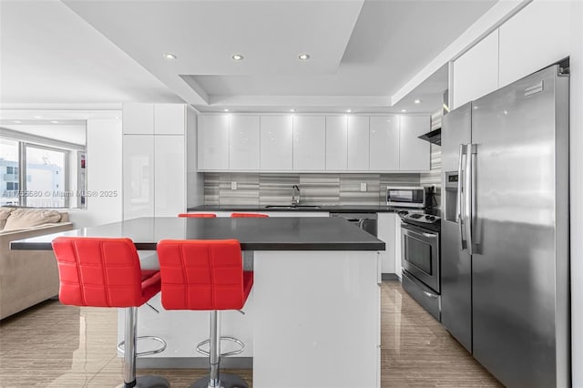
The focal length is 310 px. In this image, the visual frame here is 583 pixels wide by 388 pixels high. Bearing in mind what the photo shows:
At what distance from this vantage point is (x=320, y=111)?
429 centimetres

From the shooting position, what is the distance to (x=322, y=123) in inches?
172

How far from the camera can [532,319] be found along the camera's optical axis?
1.54 meters

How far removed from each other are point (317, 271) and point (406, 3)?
5.91ft

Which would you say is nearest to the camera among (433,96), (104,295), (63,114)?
(104,295)

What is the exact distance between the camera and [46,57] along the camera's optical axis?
2.86 metres

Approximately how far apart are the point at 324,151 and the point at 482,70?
2.36 m

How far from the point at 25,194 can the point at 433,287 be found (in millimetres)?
5746

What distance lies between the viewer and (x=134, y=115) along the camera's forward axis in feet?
12.5

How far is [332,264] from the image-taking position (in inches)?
58.2

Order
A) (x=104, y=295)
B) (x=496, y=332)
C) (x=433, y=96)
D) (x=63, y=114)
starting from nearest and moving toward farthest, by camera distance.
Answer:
(x=104, y=295), (x=496, y=332), (x=433, y=96), (x=63, y=114)

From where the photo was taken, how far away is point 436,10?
81.5 inches

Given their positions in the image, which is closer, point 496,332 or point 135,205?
point 496,332

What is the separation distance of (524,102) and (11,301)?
4.16 meters

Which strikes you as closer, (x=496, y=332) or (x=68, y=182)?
(x=496, y=332)

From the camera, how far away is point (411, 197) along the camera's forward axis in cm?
413

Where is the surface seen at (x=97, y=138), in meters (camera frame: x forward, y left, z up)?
(4.40, 2.80, 0.79)

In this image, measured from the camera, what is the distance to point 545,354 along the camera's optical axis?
1.46 meters

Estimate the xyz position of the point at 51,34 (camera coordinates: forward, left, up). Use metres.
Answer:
(2.41, 1.89, 1.26)

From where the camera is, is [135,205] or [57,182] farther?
[57,182]

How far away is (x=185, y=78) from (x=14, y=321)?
274 centimetres

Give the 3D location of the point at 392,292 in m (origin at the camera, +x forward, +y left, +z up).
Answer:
(3.56, -1.17, -1.15)

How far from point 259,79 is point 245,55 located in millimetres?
997
